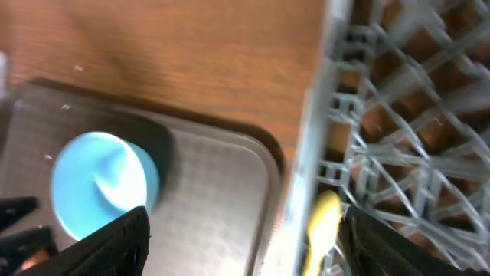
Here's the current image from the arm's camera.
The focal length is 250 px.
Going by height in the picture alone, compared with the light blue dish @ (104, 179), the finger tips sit lower.
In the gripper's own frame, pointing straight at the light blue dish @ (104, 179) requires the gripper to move down.
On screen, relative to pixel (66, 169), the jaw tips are lower.
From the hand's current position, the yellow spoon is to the right.
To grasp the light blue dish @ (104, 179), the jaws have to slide left.
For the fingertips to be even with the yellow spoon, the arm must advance 4.0 inches.
